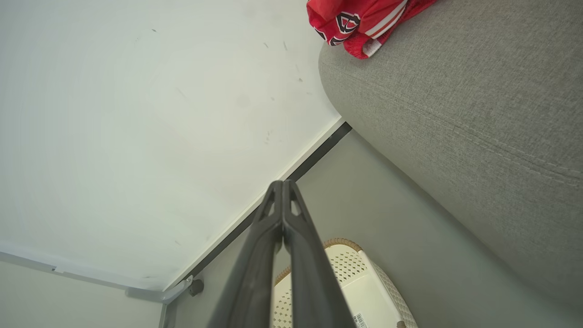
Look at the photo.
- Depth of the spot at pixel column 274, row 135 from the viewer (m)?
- 0.692 m.
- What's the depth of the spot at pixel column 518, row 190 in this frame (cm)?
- 15.9 cm.
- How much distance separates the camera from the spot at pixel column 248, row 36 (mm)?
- 521 mm.
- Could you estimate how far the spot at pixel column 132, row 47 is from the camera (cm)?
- 48.2 cm.
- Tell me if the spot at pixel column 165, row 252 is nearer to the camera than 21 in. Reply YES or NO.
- NO.
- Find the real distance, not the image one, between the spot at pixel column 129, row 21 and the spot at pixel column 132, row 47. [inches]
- 2.1 in.
